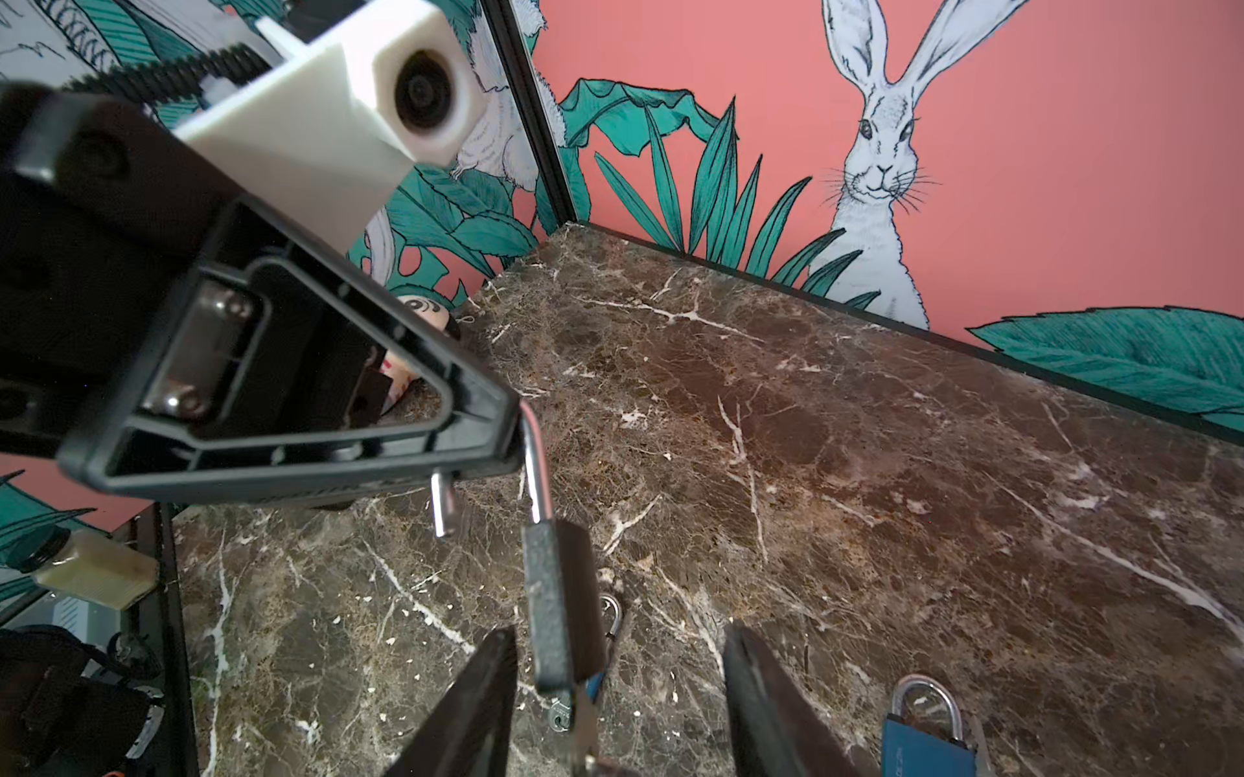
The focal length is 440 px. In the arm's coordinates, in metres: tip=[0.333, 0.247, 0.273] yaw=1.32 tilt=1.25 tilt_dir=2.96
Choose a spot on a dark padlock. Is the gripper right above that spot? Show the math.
Dark padlock: pixel (559, 562)
Where the gripper would land: (611, 652)
Error right in the image ≈ -0.004 m
Error up in the image ≈ 0.007 m
Image right, in the arm's axes = (cos(yaw), sin(yaw)) = (cos(1.32), sin(1.32)) = (0.248, 0.969)
Image up, in the arm's axes = (-sin(yaw), cos(yaw)) = (-0.969, 0.248)
Move = error right × image right + error up × image up = -0.004 × (0.248, 0.969) + 0.007 × (-0.969, 0.248) = (-0.008, -0.002) m
Goal = tip + move = (0.333, 0.247) + (-0.008, -0.002) = (0.325, 0.245) m
Distance to move = √((-0.008)² + (-0.002)²) = 0.008 m
Lined up (within 0.02 m)? 0.008 < 0.02, so yes
